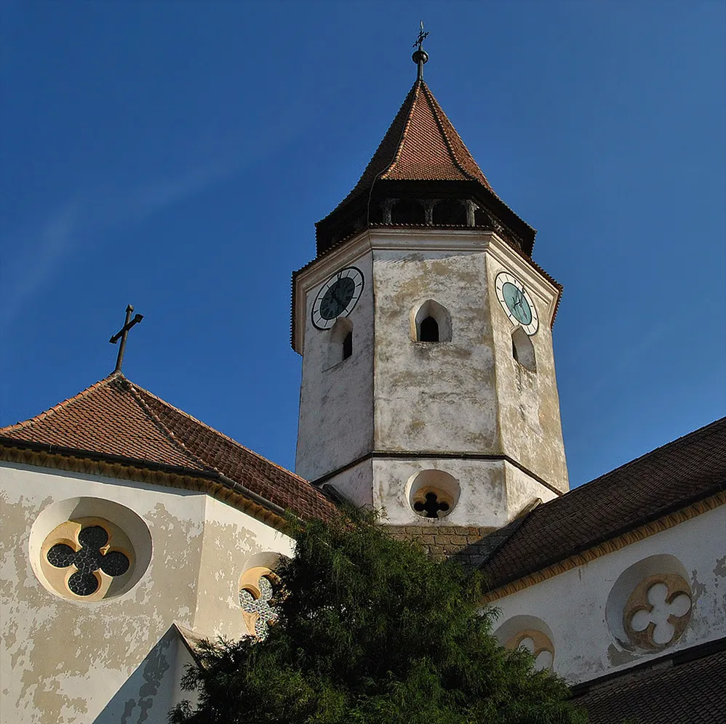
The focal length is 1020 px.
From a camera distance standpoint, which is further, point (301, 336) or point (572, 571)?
point (301, 336)

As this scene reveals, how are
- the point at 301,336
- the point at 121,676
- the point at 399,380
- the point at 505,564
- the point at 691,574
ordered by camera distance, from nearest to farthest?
the point at 121,676 → the point at 691,574 → the point at 505,564 → the point at 399,380 → the point at 301,336

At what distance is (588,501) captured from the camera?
1603cm

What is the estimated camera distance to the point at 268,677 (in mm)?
8438

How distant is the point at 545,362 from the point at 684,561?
813cm

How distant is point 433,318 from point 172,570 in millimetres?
9290

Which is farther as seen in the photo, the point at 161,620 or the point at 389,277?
the point at 389,277

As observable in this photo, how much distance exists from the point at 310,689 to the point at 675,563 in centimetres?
636

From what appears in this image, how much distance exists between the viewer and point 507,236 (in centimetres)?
2150

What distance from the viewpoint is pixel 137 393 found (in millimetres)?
15227

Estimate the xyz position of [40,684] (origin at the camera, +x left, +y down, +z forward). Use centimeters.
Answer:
(328, 328, 1040)

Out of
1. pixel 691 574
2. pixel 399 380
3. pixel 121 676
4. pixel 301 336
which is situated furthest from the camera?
pixel 301 336

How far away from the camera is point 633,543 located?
13367 millimetres

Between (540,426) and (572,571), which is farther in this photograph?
(540,426)

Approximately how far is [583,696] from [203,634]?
471 cm

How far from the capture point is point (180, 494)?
486 inches

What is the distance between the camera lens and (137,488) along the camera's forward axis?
1217 cm

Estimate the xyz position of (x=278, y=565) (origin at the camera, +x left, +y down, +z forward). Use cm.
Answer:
(83, 201, 1005)

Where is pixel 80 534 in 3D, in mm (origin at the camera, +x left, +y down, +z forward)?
(3289, 2011, 11898)

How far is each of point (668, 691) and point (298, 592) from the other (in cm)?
466

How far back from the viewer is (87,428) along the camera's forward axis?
13.1 metres

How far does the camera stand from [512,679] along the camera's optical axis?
30.2 feet

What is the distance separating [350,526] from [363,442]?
7591mm
